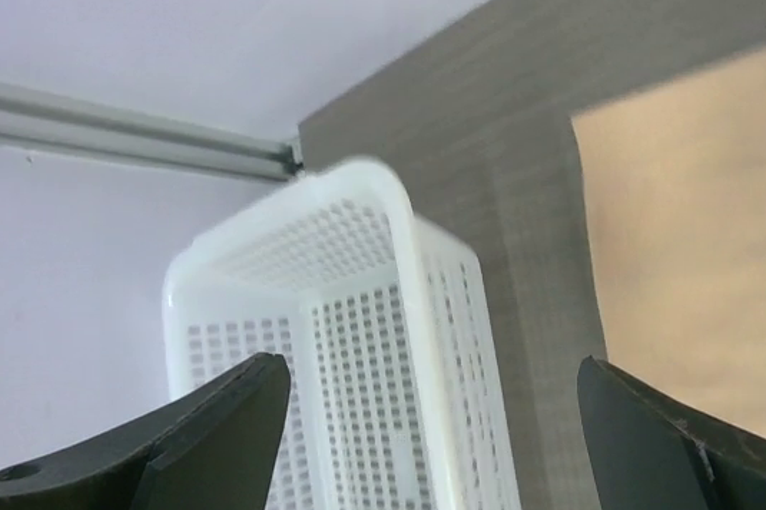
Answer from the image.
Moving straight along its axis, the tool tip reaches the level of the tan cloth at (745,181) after 12.5 cm.
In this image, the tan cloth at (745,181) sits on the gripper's right.
